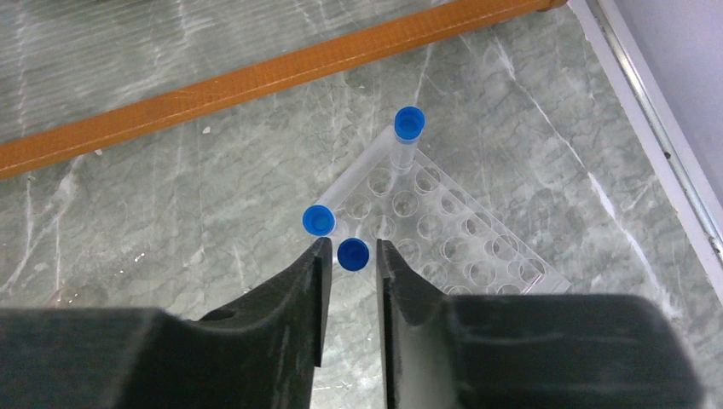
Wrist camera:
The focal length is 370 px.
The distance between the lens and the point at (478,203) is 24 centimeters.
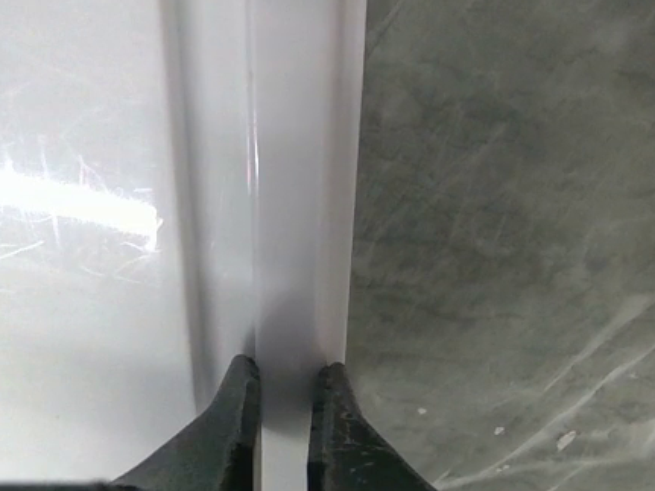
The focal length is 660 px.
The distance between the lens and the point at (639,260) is 15 centimeters.
